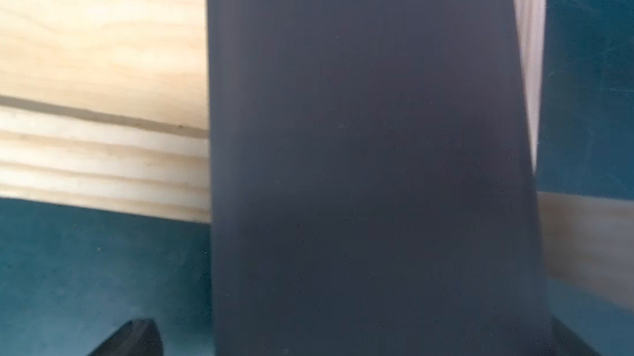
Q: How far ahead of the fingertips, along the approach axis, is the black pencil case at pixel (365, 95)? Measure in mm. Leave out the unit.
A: 21
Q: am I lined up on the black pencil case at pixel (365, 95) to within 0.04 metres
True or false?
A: false
